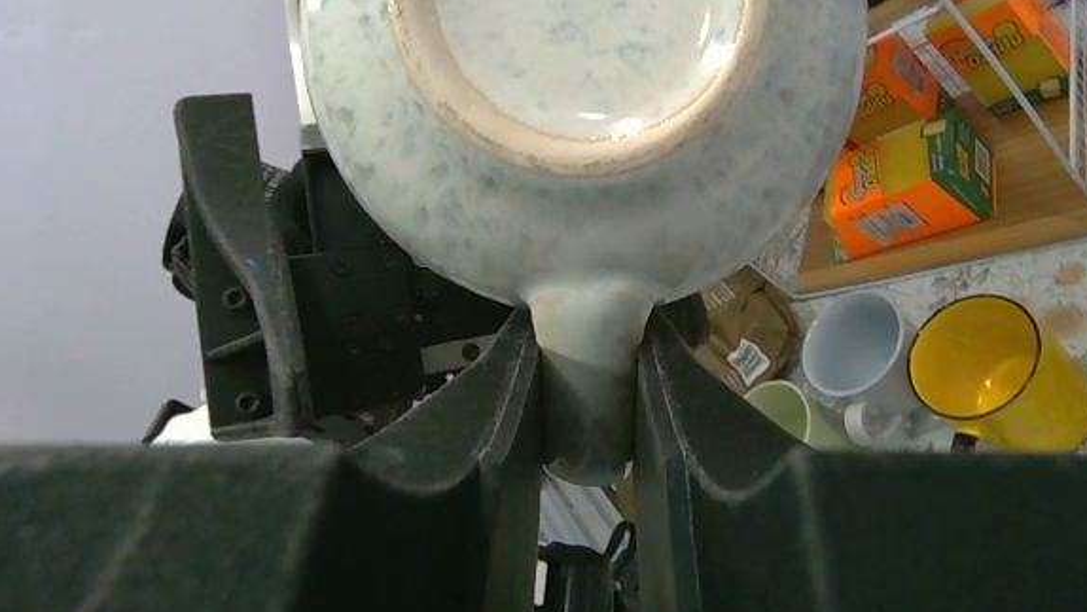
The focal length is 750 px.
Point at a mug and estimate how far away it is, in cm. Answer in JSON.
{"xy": [991, 370], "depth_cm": 53.2}
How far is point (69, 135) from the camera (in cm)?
68.6
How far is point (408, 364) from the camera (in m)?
0.232
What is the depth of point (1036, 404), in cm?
44.3
